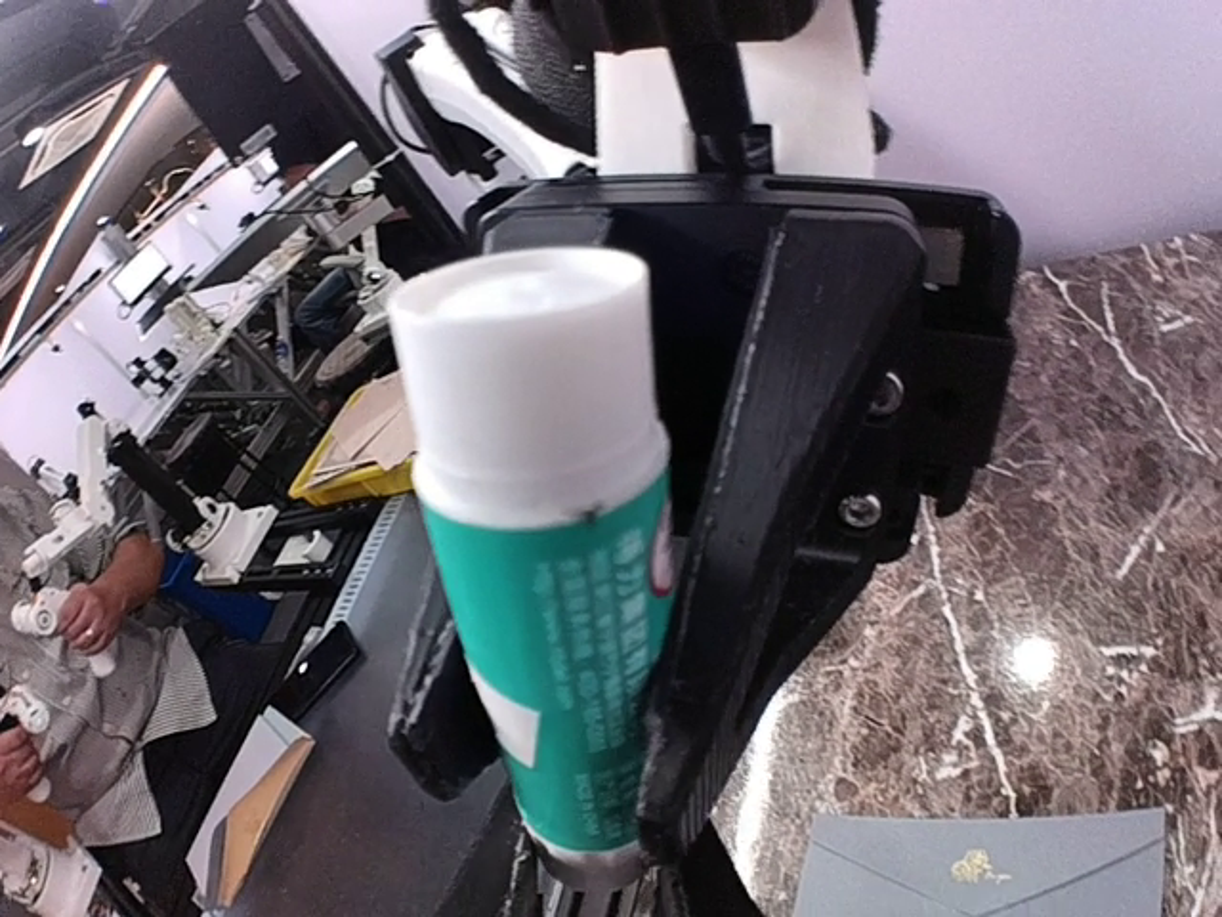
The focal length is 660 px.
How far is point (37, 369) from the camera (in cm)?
243.8
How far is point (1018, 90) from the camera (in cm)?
46.6
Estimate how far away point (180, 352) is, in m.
2.842
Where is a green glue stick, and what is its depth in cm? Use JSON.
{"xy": [524, 348], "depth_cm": 3.8}
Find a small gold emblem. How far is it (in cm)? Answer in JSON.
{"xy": [974, 870], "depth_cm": 27.5}
